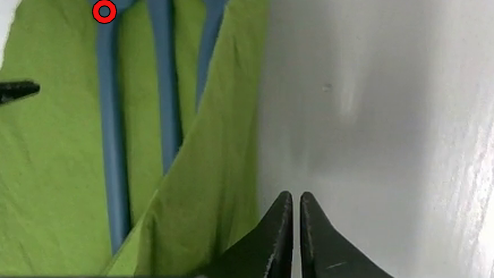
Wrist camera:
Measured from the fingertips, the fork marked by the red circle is 9.8 cm away.
